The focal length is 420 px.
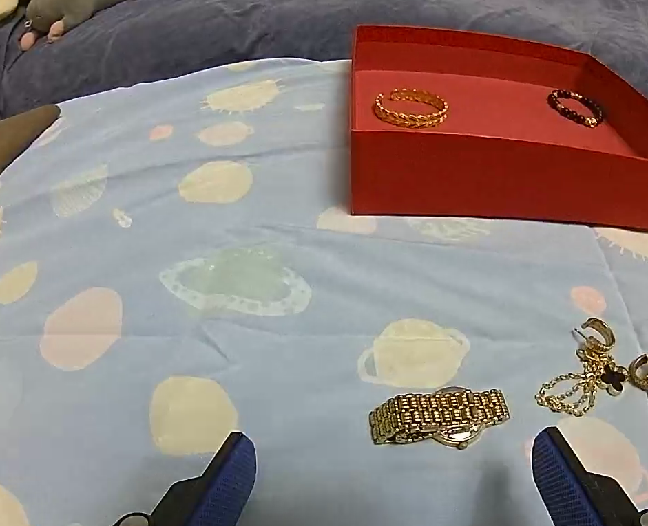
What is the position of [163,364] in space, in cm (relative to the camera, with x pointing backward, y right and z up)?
(-16.0, -6.5, -3.8)

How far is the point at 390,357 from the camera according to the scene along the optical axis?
157 millimetres

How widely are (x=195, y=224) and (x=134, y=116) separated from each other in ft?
0.642

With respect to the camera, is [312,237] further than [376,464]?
Yes

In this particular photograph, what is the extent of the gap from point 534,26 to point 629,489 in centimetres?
88.4

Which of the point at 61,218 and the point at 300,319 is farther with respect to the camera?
the point at 61,218

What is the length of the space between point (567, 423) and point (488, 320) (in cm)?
5.4

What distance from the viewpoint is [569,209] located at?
20.6 centimetres

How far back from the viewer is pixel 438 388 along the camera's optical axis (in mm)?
147

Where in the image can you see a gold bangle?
[411, 108]

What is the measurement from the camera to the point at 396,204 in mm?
215

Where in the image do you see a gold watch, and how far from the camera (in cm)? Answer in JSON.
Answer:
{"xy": [439, 416], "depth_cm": 12.9}

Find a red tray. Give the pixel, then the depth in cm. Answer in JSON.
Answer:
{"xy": [531, 189], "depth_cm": 20.0}

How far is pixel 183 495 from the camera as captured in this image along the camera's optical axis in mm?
82

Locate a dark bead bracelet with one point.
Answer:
[576,108]

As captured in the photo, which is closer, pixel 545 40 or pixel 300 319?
pixel 300 319

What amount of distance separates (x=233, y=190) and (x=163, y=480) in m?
0.162

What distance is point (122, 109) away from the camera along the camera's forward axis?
1.186ft

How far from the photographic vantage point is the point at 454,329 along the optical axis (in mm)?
165

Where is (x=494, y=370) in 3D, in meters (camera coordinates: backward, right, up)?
(-0.151, 0.065, -0.041)

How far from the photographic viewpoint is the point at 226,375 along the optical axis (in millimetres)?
155
